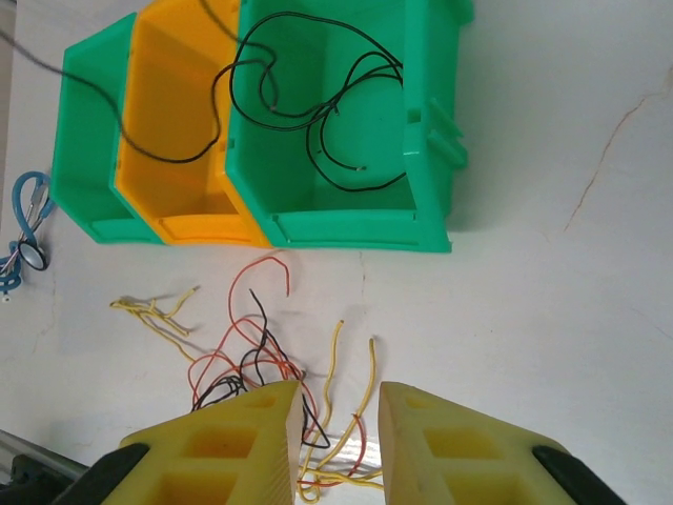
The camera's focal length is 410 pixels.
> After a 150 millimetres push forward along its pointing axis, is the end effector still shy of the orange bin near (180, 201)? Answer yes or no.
yes
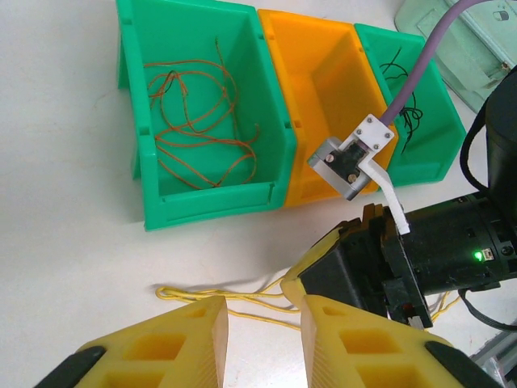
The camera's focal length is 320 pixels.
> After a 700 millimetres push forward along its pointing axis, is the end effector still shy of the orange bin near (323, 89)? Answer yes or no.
no
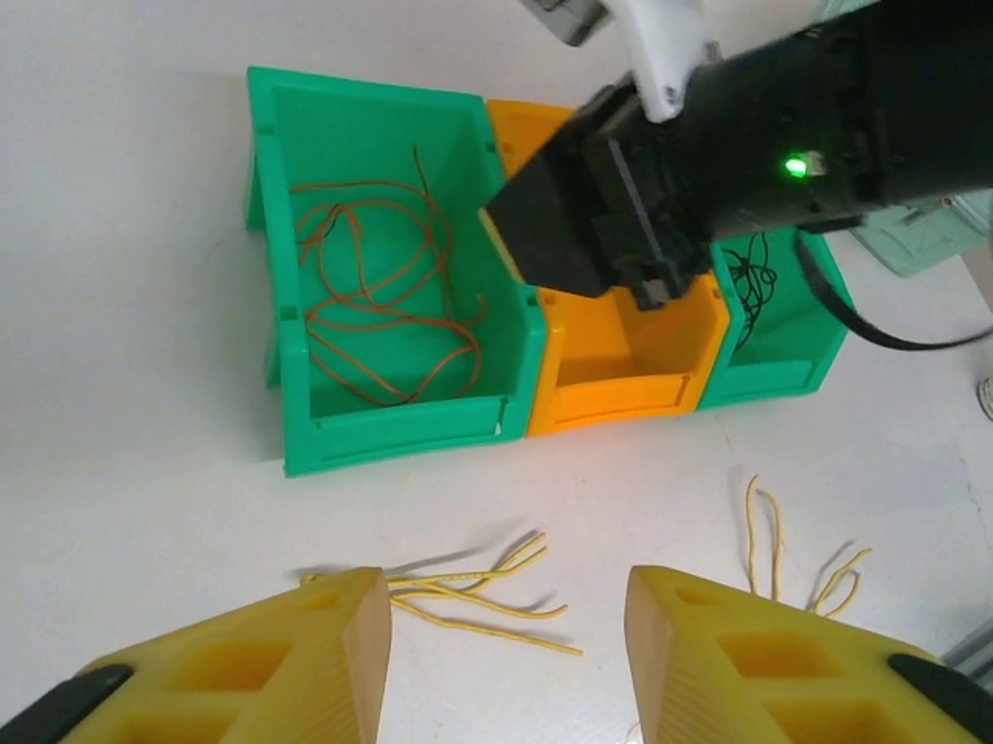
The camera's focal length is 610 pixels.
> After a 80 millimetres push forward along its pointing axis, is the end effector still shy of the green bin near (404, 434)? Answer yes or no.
yes
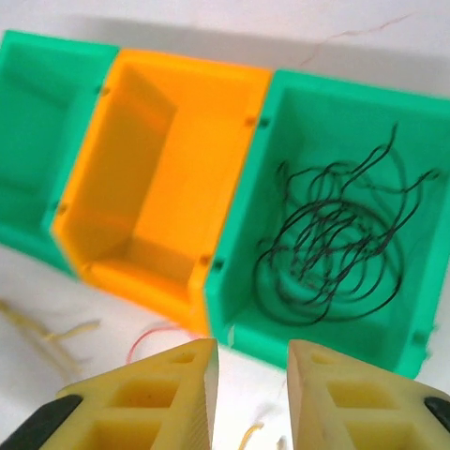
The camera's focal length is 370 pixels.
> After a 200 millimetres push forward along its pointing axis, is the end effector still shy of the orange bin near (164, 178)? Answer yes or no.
yes
